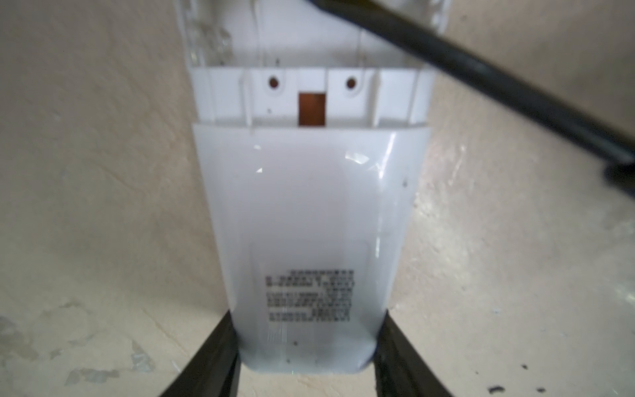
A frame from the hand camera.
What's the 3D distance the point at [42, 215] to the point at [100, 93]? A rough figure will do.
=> 5 centimeters
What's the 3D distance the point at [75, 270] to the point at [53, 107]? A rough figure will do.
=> 6 centimeters
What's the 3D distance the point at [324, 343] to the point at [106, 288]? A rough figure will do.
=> 9 centimeters
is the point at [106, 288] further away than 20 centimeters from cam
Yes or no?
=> No
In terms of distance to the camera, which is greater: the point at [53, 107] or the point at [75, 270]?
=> The point at [75, 270]
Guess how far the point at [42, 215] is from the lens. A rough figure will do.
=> 8 centimeters
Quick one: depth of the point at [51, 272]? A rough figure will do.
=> 9 centimeters
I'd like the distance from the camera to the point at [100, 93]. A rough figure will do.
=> 6 centimeters
